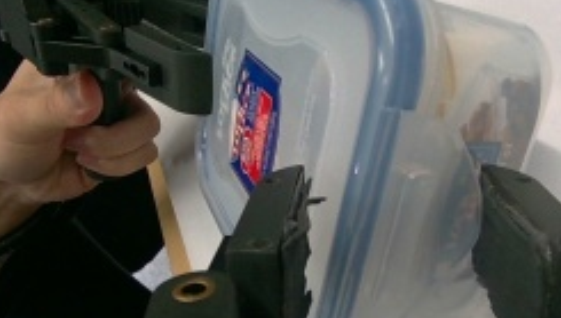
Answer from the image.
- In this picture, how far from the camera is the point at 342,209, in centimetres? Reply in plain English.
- In camera coordinates, the point at 342,209 has a depth of 8.5 cm.
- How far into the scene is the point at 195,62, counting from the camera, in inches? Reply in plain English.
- The estimated depth of the point at 195,62 from the camera is 7.0 in.
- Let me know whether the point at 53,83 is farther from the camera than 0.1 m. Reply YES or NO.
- YES
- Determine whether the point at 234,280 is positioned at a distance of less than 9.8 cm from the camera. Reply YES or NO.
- YES
